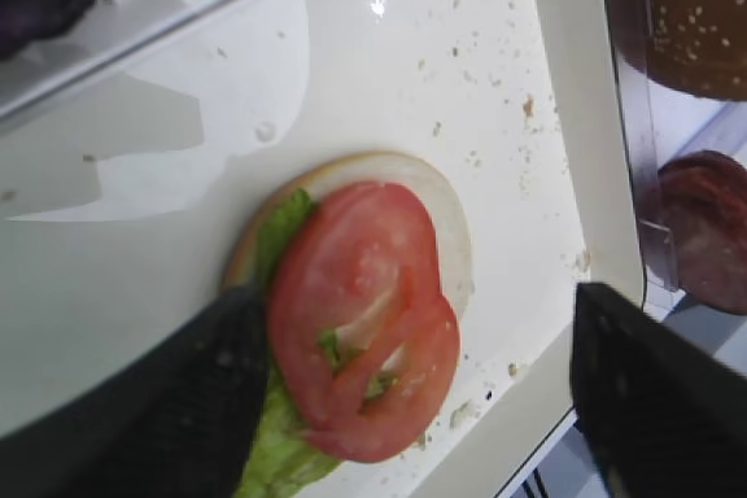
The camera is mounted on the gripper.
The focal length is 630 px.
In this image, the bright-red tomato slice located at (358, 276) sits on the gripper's left.
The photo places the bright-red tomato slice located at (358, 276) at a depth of 17.5 centimetres.
